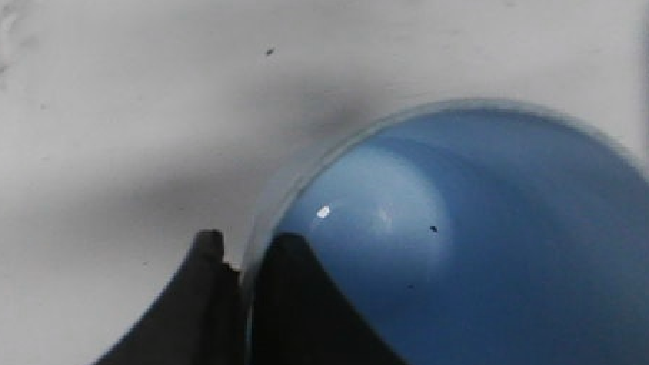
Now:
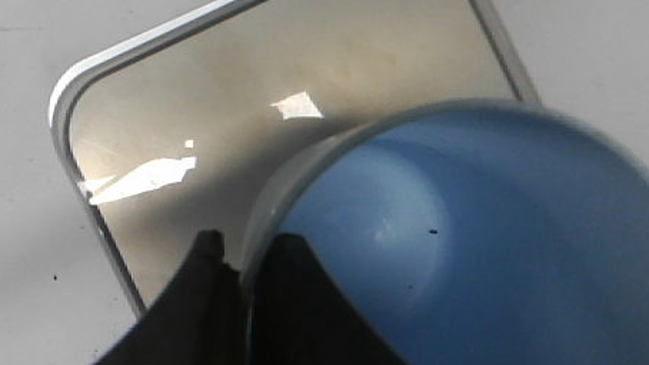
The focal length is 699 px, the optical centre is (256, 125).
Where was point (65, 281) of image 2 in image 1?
hidden
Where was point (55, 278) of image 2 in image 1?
hidden
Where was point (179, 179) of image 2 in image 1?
out of view
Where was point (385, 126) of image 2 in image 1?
moved
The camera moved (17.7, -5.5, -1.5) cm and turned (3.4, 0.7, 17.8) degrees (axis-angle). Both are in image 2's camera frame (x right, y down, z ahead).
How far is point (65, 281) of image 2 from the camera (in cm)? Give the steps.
Same point in image 1: hidden, so can't triangulate
Estimated depth ≈ 24.7 cm
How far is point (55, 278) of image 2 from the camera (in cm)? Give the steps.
Same point in image 1: hidden, so can't triangulate
Estimated depth ≈ 24.7 cm
